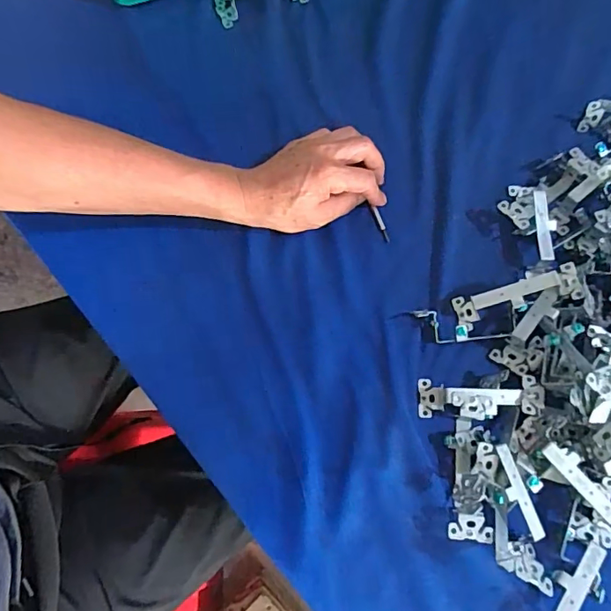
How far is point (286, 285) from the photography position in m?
0.459

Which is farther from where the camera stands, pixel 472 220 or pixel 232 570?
pixel 232 570

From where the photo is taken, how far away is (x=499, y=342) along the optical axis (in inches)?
17.06

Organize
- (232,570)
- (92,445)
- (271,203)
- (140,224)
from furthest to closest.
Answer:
(232,570)
(92,445)
(140,224)
(271,203)

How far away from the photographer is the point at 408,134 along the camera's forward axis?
1.746 feet

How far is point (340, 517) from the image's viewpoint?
0.392 meters

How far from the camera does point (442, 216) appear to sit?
1.595 feet

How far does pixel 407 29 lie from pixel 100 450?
634 mm

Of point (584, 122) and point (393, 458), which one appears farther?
point (584, 122)

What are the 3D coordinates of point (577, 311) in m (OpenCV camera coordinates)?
(0.232, 0.005, 0.412)

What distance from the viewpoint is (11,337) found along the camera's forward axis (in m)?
0.569

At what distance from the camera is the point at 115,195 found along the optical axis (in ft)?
1.304

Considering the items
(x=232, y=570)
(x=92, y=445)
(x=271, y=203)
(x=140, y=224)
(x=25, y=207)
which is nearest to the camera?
(x=25, y=207)

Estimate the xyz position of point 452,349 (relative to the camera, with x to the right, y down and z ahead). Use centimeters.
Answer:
(13.2, 4.0, 43.7)

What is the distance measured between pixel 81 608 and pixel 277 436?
0.893 ft

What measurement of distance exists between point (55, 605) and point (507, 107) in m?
0.670

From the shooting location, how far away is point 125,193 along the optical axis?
399 millimetres

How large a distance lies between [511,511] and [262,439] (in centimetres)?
20.8

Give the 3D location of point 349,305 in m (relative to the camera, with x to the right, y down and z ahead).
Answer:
(0.041, 0.000, 0.451)

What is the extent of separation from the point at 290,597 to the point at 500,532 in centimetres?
74.5

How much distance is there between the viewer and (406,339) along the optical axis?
441 millimetres

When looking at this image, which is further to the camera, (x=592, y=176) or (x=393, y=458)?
(x=592, y=176)

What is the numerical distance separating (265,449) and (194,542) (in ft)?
0.644
